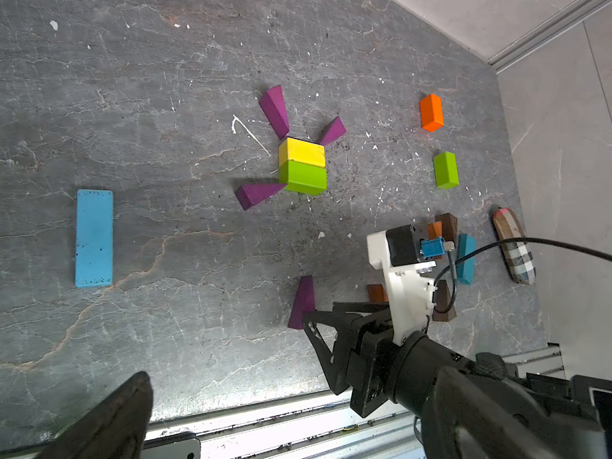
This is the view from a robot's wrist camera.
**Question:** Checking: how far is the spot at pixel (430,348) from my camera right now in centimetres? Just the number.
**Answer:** 22.3

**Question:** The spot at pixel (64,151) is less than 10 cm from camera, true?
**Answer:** No

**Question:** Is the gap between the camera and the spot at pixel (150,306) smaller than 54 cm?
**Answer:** Yes

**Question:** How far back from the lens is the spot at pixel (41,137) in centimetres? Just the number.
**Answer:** 26.3

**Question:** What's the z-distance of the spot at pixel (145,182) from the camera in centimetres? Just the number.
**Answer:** 30.3

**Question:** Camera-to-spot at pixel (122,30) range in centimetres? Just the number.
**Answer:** 32.1

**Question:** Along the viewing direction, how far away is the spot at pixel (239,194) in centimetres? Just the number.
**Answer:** 34.2

